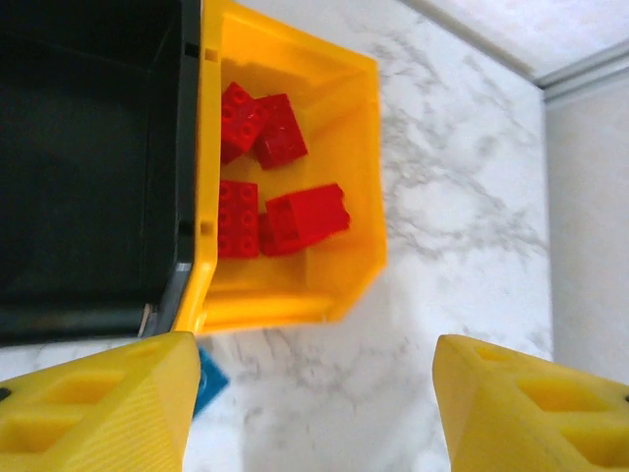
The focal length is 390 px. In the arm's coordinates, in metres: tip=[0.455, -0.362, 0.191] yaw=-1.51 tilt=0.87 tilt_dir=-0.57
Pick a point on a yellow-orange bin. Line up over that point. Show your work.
Yellow-orange bin: at (344, 128)
Spot straight below the gripper: (176, 318)
Error right in the picture ~ 0.105 m
Error up in the picture ~ 0.129 m
Picture right, in the arm's axes = (cos(yaw), sin(yaw)) = (cos(-1.51), sin(-1.51)) = (0.061, -0.998)
Picture up, in the arm's axes = (-sin(yaw), cos(yaw)) = (0.998, 0.061)
Move = error right * picture right + error up * picture up = 0.105 * (0.061, -0.998) + 0.129 * (0.998, 0.061) = (0.135, -0.097) m
Target = tip + move = (0.455, -0.362) + (0.135, -0.097) = (0.590, -0.459) m
Distance to move = sqrt(0.135**2 + (-0.097)**2) = 0.166 m
Lined up already (within 0.02 m)? 0.166 >= 0.02, so no
